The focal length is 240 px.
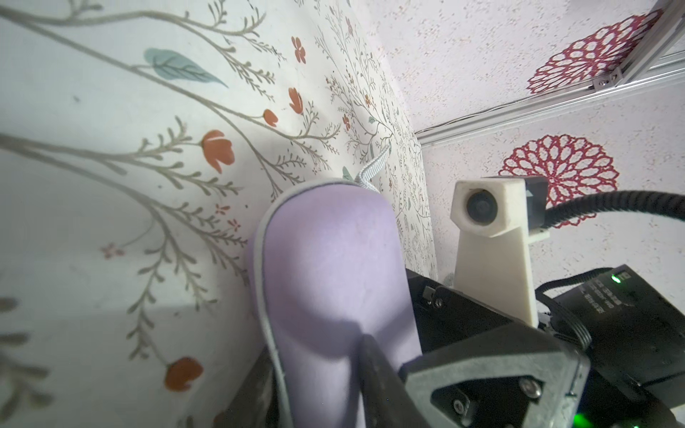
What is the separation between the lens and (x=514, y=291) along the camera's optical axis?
0.410 feet

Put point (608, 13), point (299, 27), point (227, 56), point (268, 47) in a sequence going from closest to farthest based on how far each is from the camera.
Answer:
point (227, 56) → point (268, 47) → point (299, 27) → point (608, 13)

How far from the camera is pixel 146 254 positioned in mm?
67

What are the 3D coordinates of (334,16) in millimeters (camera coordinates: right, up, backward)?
(8, 172, -225)

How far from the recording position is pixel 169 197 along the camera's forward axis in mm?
74

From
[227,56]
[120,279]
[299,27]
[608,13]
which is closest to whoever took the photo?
[120,279]

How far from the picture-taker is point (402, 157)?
383mm

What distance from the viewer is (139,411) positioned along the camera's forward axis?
6.1 cm

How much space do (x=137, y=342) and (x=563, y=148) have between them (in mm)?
814

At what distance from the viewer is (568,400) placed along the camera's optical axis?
0.089m

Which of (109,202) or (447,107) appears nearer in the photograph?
(109,202)

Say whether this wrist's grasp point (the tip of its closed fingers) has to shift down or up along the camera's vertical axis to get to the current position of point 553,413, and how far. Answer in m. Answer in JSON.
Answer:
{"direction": "down", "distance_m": 0.019}

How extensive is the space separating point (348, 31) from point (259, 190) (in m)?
0.222

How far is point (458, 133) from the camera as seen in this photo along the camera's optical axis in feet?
2.143

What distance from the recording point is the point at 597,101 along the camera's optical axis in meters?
0.538

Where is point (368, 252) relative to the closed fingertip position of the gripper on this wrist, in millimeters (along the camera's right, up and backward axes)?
(17, 35, -4)

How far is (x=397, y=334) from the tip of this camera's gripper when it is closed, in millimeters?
33

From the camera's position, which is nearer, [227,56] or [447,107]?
[227,56]

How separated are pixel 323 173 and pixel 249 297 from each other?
9.1cm

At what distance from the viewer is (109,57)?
0.217 feet

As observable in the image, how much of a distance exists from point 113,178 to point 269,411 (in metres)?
0.078

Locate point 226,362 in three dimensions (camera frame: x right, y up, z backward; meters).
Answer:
(-0.032, -0.046, -0.078)

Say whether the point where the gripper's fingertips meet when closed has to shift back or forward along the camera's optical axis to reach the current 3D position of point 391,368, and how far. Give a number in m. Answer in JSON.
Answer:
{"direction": "back", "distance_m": 0.022}

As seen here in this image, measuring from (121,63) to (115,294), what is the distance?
0.197ft

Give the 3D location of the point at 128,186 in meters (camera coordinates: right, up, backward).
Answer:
(-0.054, 0.007, -0.066)

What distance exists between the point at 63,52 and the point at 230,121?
4.6 centimetres
